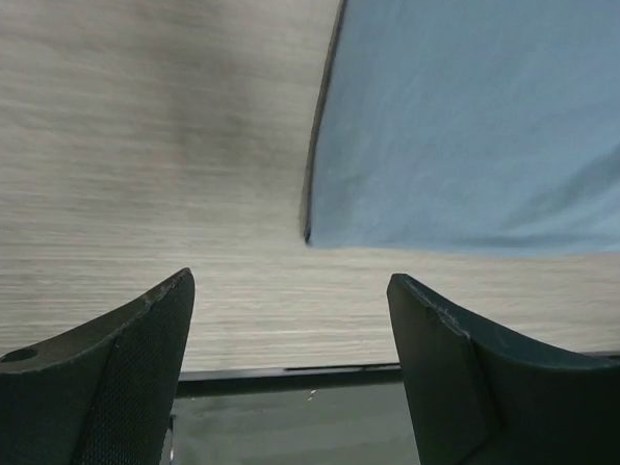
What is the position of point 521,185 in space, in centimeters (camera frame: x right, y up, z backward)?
(11.0, 2.4, -21.2)

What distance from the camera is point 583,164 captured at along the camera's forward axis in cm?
21.5

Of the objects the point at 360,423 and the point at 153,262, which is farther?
the point at 360,423

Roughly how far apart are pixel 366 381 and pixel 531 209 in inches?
5.68

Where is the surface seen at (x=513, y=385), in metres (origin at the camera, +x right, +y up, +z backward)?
(0.033, -0.025, -0.066)

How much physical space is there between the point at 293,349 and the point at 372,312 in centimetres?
5.0

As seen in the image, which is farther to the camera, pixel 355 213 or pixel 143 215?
pixel 355 213

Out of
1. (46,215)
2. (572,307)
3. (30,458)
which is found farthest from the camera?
(572,307)

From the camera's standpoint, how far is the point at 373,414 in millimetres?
285

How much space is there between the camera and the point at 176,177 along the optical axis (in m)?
0.164

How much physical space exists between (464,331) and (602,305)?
0.893 ft

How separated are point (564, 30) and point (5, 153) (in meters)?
0.225

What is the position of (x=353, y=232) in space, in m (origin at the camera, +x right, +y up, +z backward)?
(0.021, 0.000, -0.200)

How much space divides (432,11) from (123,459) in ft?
0.564

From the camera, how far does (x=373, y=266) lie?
0.713 ft

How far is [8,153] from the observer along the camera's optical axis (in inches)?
5.61

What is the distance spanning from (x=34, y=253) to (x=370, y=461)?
282 millimetres

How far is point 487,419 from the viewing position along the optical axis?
75 mm

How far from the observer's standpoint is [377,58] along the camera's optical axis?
6.23 inches

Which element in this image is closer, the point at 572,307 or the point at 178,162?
the point at 178,162

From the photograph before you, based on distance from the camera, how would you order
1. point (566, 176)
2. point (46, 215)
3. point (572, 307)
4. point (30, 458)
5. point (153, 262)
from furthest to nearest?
point (572, 307) > point (566, 176) > point (153, 262) > point (46, 215) > point (30, 458)

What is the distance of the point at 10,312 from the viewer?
0.579 feet

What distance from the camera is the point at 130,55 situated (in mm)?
136
